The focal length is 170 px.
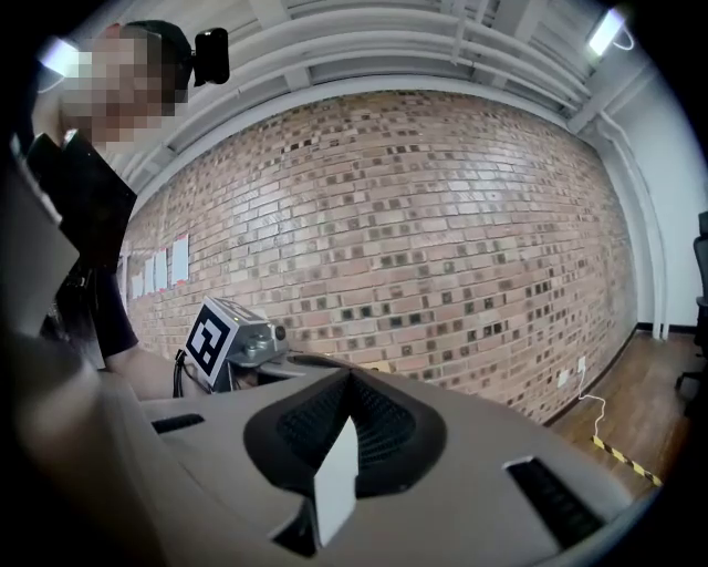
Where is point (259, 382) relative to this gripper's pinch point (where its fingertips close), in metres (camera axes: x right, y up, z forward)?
(-0.078, -0.039, 0.019)

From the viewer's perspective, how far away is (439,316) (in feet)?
1.999

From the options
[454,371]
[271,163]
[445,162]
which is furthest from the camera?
[271,163]

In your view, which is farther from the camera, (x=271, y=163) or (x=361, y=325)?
(x=271, y=163)

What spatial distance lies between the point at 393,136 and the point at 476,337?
3.361 ft

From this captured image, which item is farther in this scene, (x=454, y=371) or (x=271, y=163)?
(x=271, y=163)

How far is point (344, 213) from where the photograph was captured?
678 mm

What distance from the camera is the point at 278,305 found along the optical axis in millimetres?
684

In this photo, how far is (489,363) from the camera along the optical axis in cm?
56.4

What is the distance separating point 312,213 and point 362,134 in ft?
1.684

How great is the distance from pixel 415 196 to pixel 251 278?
824mm

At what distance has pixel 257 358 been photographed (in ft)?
0.423

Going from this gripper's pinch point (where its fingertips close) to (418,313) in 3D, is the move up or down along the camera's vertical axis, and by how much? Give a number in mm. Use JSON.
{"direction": "down", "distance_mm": 74}

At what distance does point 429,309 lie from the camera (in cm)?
61.6

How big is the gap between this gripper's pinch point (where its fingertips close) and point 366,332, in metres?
0.554

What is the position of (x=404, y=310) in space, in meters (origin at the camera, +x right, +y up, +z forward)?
(0.197, -0.113, 0.627)

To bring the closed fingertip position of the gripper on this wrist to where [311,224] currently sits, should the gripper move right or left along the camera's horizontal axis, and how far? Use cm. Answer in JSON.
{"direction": "left", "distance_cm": 17.7}

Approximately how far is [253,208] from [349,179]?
494mm

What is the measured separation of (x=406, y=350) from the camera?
2.016ft

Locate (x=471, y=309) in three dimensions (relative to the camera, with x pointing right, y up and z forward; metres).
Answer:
(0.484, -0.115, 0.595)

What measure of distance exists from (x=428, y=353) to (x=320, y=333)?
446 mm

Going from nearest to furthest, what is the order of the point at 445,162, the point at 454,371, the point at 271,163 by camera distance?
the point at 454,371 → the point at 445,162 → the point at 271,163

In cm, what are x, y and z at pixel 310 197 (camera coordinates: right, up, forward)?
(-19.8, 38.3, 70.0)

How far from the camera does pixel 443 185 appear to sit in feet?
2.101

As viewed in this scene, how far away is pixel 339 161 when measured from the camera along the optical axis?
69.9 cm

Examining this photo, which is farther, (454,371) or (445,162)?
(445,162)

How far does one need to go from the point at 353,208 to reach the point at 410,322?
52.5 centimetres
